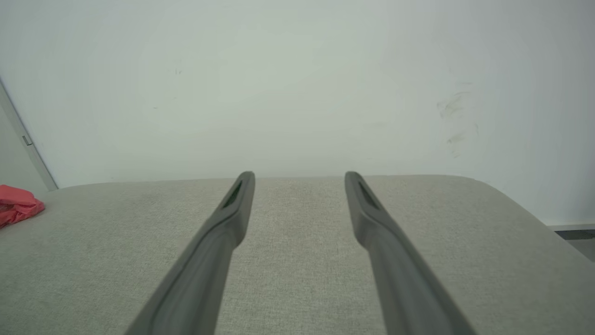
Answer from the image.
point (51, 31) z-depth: 61.3 centimetres
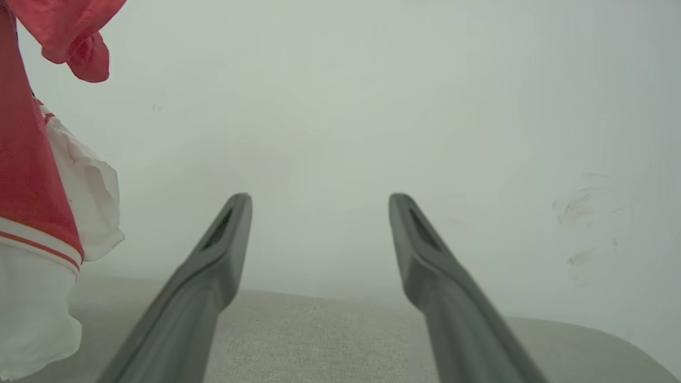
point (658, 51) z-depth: 52.0 centimetres
